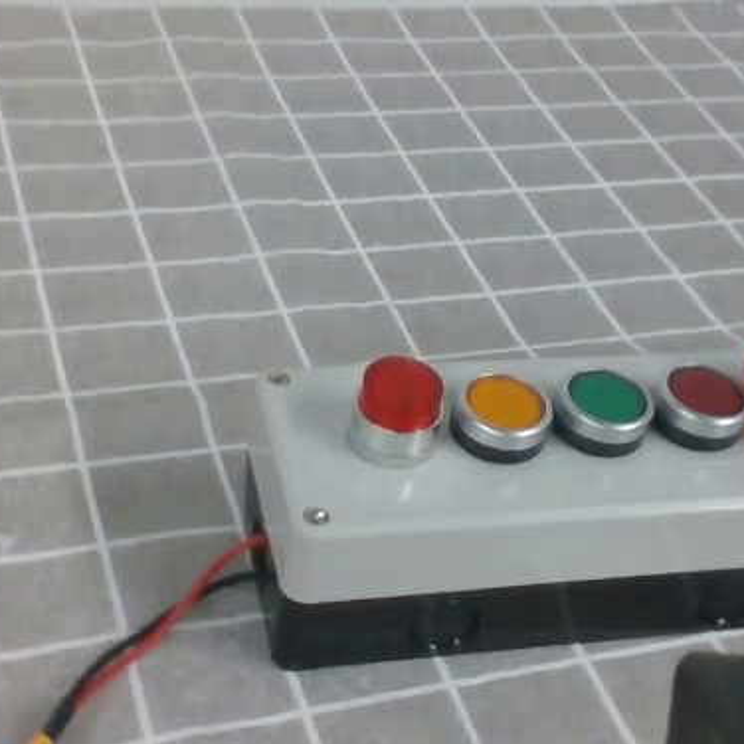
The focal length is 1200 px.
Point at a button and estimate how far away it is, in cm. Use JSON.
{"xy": [501, 420], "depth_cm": 34.8}
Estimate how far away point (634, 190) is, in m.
0.60
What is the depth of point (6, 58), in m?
0.62
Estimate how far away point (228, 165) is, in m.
0.57
